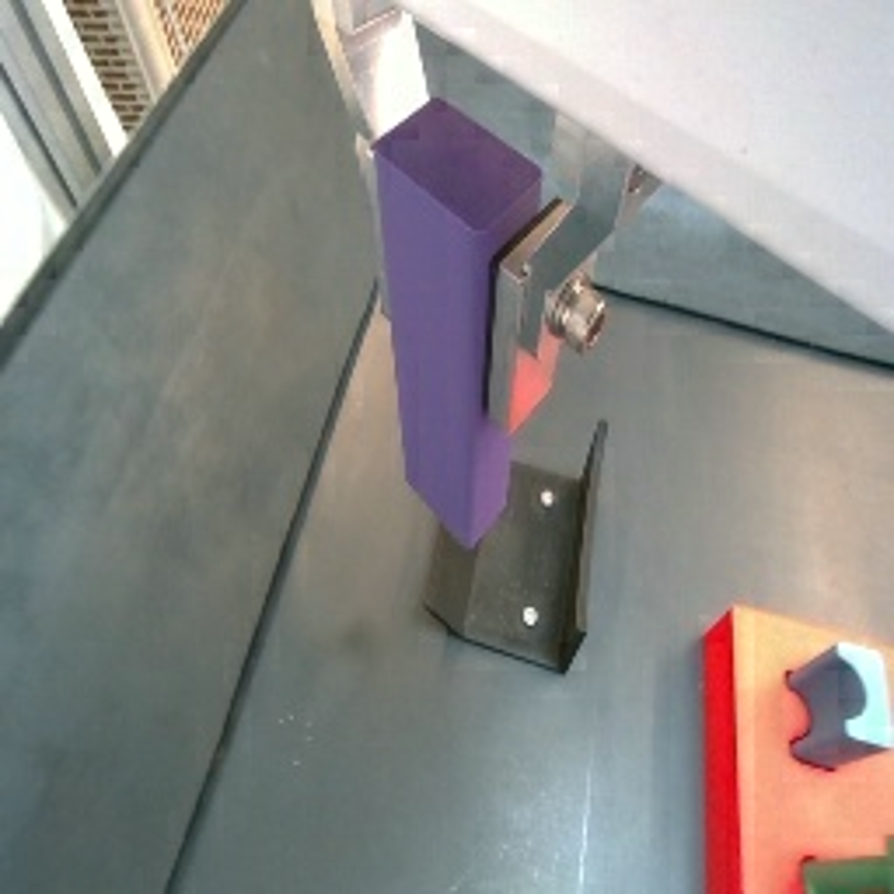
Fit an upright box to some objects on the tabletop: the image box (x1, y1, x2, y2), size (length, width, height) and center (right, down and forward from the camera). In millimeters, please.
1. black metal bracket: [426, 423, 608, 674], [117, 105, 60], [50, 49, 405] mm

